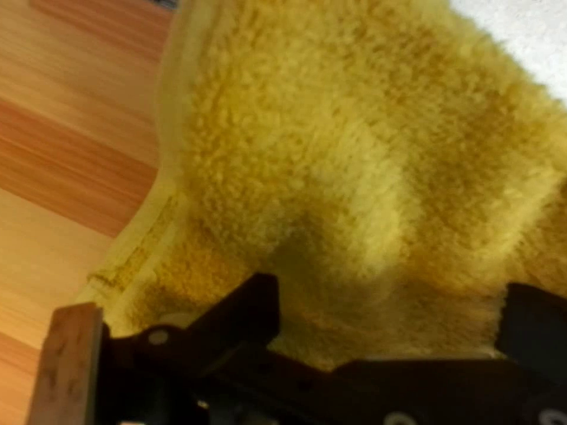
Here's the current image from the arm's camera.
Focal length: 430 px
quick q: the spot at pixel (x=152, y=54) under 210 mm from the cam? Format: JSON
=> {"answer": true}
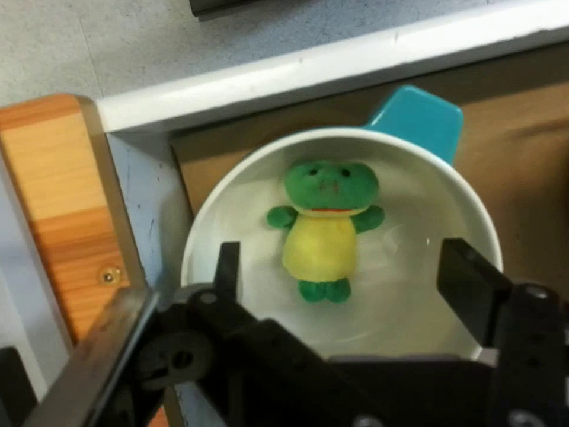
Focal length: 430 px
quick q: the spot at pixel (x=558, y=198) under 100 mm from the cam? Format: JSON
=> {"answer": false}
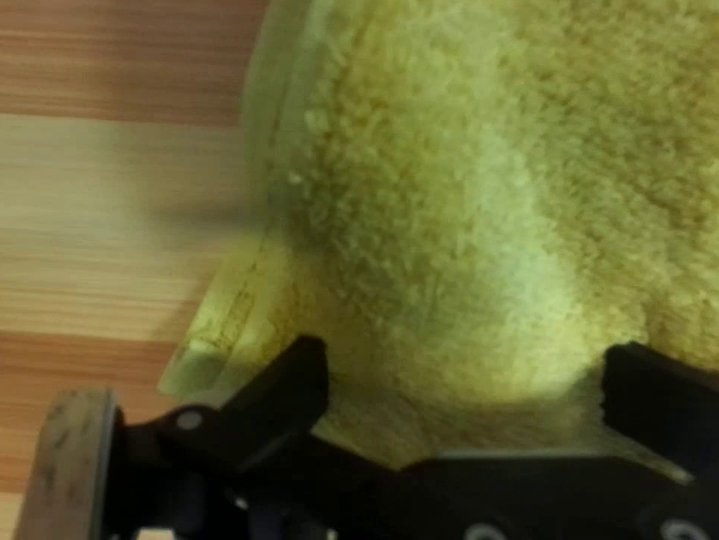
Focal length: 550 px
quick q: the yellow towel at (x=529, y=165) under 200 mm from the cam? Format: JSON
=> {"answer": true}
